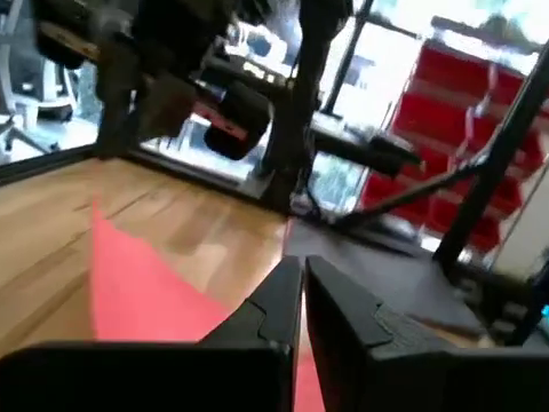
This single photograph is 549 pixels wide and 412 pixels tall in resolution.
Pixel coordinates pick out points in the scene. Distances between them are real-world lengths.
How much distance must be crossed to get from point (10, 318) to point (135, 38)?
0.787 feet

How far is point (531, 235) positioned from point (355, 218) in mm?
2354

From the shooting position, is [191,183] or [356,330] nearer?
[356,330]

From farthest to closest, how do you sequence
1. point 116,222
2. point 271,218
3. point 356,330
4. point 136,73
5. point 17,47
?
point 17,47, point 271,218, point 116,222, point 136,73, point 356,330

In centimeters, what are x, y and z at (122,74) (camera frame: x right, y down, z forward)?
(-10.6, -9.2, 25.8)

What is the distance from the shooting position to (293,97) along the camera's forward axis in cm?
65.3

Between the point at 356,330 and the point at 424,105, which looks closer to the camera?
the point at 356,330

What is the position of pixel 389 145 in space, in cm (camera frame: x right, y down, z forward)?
(27.7, -14.5, 89.7)

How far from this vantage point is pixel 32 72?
81.00 inches

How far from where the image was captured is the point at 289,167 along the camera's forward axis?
0.721 metres

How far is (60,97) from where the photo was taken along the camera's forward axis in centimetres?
227.9

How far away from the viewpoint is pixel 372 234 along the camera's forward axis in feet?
2.365

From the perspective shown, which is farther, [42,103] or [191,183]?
[42,103]

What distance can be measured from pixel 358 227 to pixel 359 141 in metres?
0.271

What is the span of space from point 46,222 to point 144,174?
24.9 centimetres

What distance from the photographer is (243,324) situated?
6.5 cm

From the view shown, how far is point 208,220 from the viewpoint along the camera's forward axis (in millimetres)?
574

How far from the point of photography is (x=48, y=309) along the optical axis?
31.1 cm

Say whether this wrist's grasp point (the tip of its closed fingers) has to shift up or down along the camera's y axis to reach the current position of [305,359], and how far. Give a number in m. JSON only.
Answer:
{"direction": "down", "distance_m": 0.127}

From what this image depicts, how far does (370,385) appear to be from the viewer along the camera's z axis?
0.193ft

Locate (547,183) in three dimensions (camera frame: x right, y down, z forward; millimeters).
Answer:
(1778, -145, 2416)

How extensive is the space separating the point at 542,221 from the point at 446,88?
3.900 feet

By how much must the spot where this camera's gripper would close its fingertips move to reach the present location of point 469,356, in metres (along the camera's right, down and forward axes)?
(0.010, -0.006, -0.074)

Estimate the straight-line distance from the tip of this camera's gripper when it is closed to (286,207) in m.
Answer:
0.618

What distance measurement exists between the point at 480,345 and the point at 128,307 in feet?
1.438

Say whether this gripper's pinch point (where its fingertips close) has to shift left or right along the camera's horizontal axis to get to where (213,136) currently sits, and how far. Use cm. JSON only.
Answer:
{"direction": "left", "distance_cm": 5.9}

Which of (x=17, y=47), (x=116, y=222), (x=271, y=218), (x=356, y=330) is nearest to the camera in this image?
(x=356, y=330)
